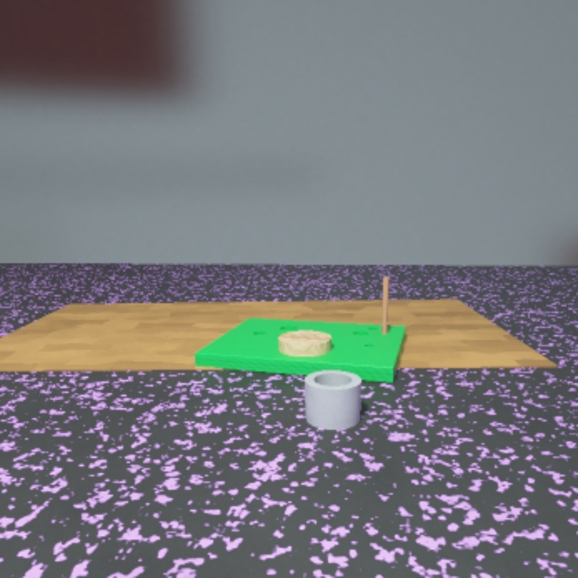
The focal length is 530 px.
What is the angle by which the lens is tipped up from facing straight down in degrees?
80
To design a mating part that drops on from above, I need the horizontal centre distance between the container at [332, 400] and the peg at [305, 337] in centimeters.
9.8
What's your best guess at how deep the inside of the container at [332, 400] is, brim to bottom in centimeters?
2.0
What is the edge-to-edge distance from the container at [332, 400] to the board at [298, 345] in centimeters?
4.7
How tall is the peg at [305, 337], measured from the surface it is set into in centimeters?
0.8
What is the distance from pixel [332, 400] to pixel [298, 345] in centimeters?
9.5
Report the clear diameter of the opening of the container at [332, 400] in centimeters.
2.1
